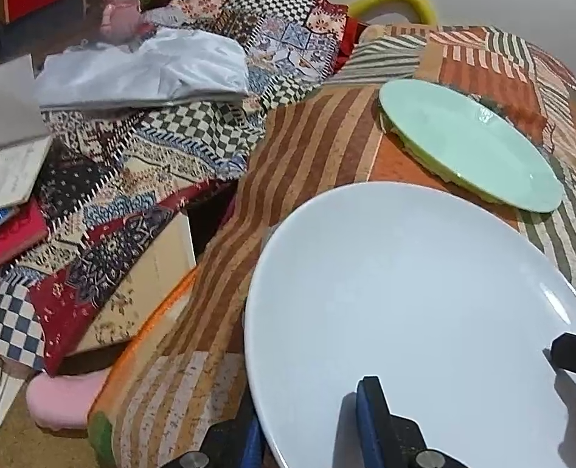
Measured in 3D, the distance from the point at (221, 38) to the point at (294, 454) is 85 centimetres.
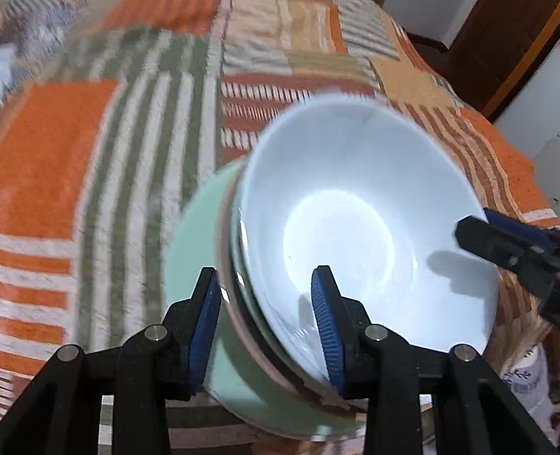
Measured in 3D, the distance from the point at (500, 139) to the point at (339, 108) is 33 centimetres.
